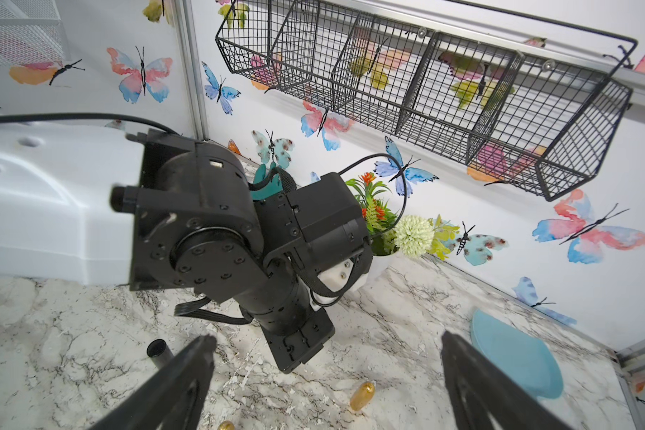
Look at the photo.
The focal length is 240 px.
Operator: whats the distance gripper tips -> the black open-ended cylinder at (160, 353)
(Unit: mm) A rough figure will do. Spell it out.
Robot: two hundred seventy-eight millimetres
